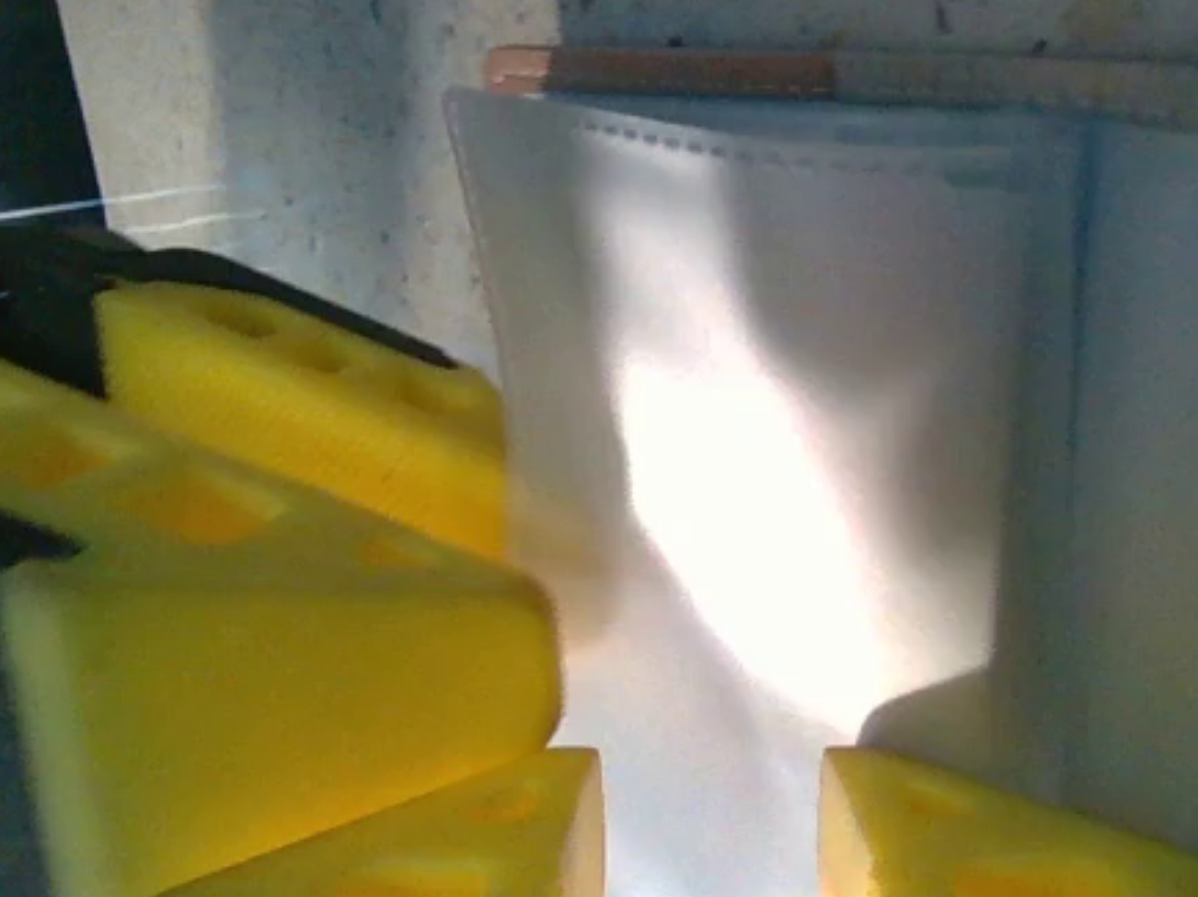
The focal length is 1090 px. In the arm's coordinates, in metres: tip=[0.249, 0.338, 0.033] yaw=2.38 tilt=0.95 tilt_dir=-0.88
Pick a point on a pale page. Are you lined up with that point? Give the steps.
Pale page: pixel (774, 362)
Where the gripper would land if lowered straight down: (822, 744)
Gap right in the image ~ -0.007 m
Gap up in the image ~ 0.036 m
Image right, in the arm's axes = (cos(yaw), sin(yaw)) = (cos(2.38), sin(2.38)) = (-0.724, 0.690)
Image up, in the arm's axes = (-sin(yaw), cos(yaw)) = (-0.690, -0.724)
Move = gap right * image right + gap up * image up = -0.007 * (-0.724, 0.690) + 0.036 * (-0.690, -0.724) = (-0.020, -0.031) m
Target = tip + move = (0.249, 0.338) + (-0.020, -0.031) = (0.229, 0.307) m
Distance to move = sqrt((-0.020)**2 + (-0.031)**2) = 0.037 m
Lined up (within 0.02 m)? 0.037 >= 0.02, so no
